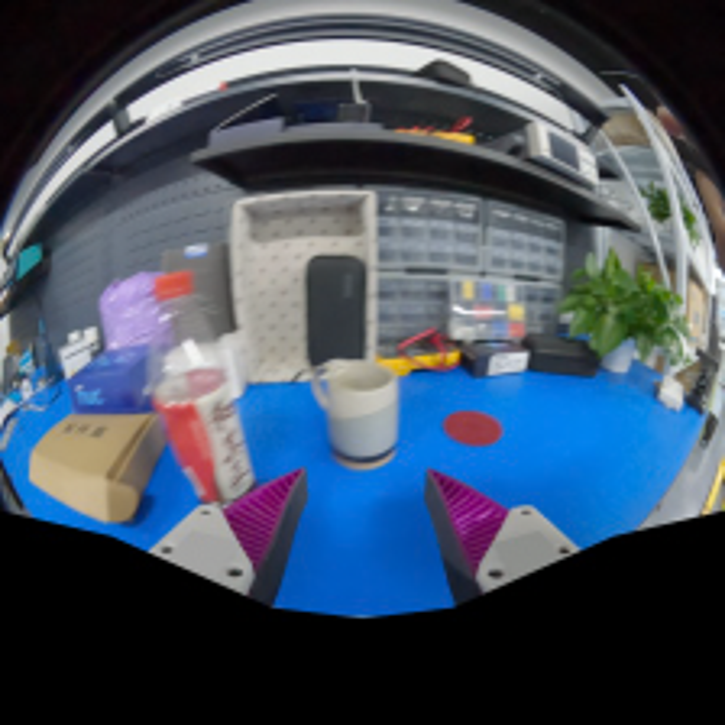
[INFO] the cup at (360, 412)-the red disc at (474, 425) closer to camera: the cup
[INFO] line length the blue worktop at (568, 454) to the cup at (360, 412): 29.5 cm
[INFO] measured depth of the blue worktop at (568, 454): 29.7 cm
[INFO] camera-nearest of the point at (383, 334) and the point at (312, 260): the point at (312, 260)
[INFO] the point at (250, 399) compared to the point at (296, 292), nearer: the point at (250, 399)
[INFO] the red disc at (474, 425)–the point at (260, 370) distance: 41.1 cm
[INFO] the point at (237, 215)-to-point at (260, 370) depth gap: 14.0 cm
